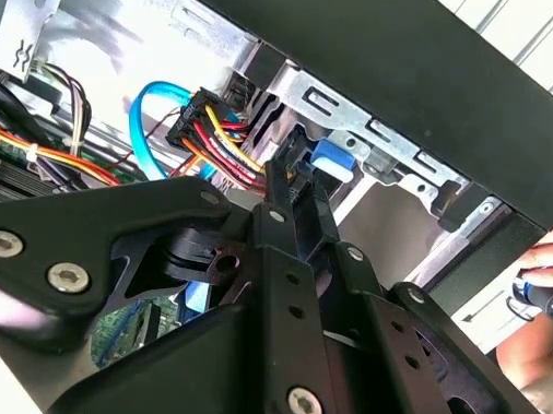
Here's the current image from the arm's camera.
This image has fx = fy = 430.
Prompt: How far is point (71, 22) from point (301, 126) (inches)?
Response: 7.8

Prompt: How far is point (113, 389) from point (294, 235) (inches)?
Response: 2.7

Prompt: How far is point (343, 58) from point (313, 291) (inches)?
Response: 2.9

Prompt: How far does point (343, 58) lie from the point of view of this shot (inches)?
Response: 5.2

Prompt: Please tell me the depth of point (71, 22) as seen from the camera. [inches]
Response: 10.9

